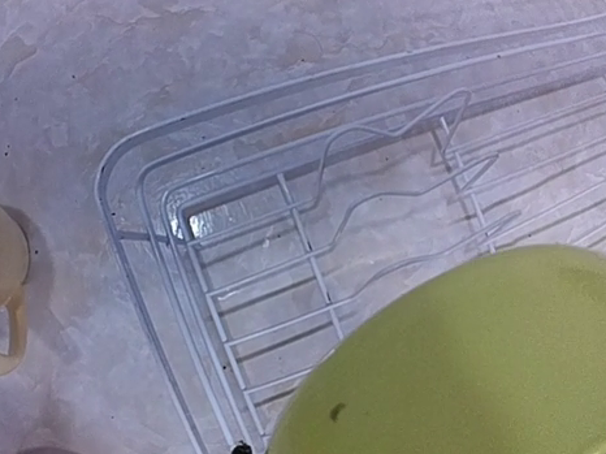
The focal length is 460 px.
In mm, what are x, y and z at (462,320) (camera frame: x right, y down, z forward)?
(26, 15, 69)

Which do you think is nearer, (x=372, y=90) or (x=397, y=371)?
(x=397, y=371)

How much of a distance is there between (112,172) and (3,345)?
136mm

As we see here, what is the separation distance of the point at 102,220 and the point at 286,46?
16.4 centimetres

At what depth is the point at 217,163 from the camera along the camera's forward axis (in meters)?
0.28

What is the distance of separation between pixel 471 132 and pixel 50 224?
0.29 meters

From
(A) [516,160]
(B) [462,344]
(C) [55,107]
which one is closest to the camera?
(B) [462,344]

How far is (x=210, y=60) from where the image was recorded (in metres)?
0.28

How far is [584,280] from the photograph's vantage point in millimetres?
70

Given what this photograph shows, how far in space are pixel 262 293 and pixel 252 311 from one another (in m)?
0.01

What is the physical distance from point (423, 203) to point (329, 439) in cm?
24.3

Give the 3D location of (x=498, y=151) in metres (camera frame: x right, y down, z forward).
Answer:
(0.140, -0.053, 0.305)

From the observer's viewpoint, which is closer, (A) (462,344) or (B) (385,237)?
(A) (462,344)

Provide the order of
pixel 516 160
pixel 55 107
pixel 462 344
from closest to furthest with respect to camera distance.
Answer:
pixel 462 344, pixel 55 107, pixel 516 160

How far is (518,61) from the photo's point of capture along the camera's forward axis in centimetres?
31.5

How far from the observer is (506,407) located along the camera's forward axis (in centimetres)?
5.5

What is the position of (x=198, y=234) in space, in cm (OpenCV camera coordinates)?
(-6.3, 0.5, 27.1)

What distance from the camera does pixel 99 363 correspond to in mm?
255

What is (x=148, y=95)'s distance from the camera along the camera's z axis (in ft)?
0.90

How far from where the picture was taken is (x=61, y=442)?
24.6 cm

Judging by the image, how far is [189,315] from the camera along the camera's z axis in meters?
0.27

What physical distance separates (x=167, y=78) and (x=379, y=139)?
5.61 inches

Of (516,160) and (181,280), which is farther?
(516,160)
